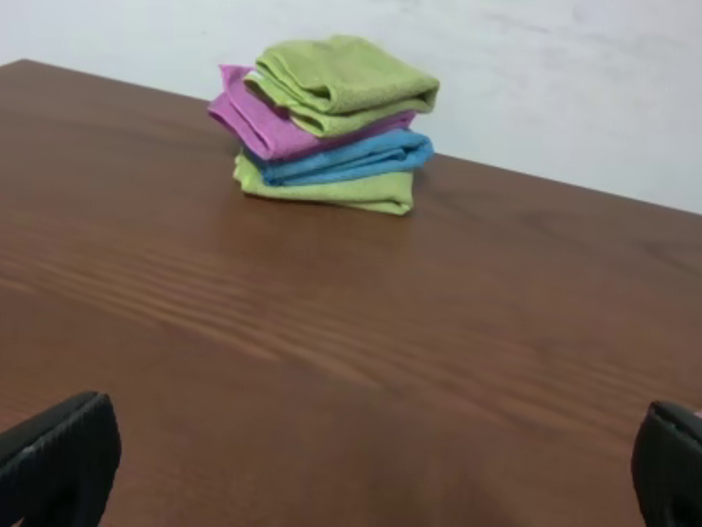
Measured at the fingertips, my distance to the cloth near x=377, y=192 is 39.6cm.
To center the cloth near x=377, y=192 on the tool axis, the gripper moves 0.3cm to the right and 11.6cm down.
